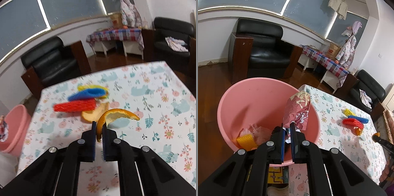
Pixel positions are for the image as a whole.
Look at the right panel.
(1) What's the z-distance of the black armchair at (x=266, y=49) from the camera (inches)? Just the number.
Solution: 46.0
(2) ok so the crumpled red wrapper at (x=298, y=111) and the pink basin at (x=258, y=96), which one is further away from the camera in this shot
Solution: pink basin
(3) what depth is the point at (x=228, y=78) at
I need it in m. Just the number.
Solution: 0.929
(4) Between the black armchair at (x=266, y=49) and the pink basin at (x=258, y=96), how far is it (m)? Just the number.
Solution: 1.180
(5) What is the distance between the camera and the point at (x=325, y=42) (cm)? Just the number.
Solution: 230.2
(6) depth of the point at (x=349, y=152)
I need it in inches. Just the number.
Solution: 8.6
